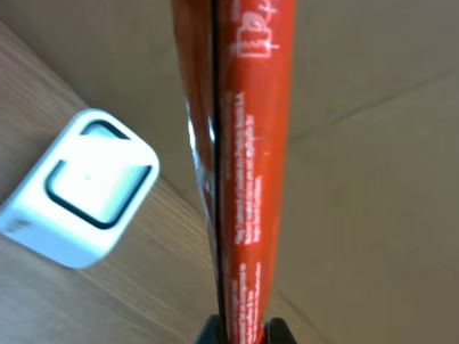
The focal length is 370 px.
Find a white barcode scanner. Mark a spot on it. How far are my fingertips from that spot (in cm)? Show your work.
Where the fingertips would meet: at (251, 337), depth ≈ 9.5 cm
White barcode scanner: at (66, 213), depth ≈ 29.8 cm
Ahead = object depth − fingertip depth = 29.8 − 9.5 = 20.3 cm
Right of the fingertips ≈ -15.0 cm
Down from the fingertips ≈ -2.5 cm
Straight-line distance = √(ahead² + right² + down²) = √(20.3² + (-15.0)² + (-2.5)²) = 25.4 cm
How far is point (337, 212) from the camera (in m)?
0.425
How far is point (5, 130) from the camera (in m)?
0.337
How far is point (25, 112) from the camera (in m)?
0.355
